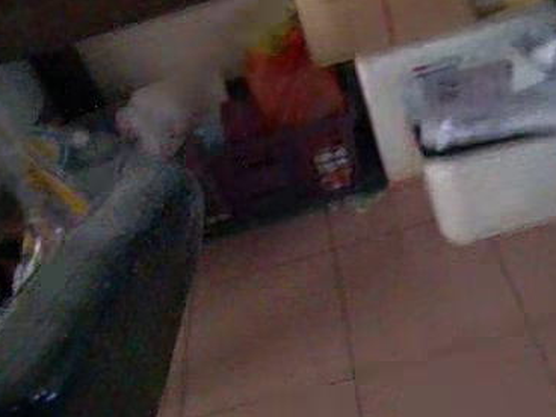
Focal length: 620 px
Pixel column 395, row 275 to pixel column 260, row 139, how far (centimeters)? Roughly 35.5 cm in a straight line.
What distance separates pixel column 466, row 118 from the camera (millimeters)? Estimated at 872 mm.
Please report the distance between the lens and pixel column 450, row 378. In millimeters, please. It's roughly 875 mm from the lens.
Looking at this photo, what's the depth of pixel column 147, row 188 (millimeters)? I'd say 90 mm.
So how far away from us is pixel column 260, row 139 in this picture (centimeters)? The depth is 115.1 cm.
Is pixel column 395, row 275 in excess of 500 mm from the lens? Yes
